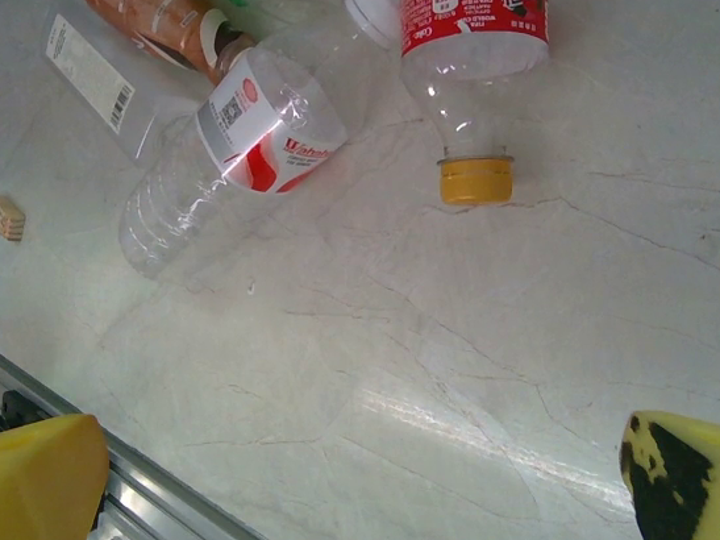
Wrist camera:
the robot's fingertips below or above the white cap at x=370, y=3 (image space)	below
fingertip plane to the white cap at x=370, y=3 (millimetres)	191
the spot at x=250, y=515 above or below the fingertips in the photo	below
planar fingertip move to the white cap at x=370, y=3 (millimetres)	right: 5; up: 68
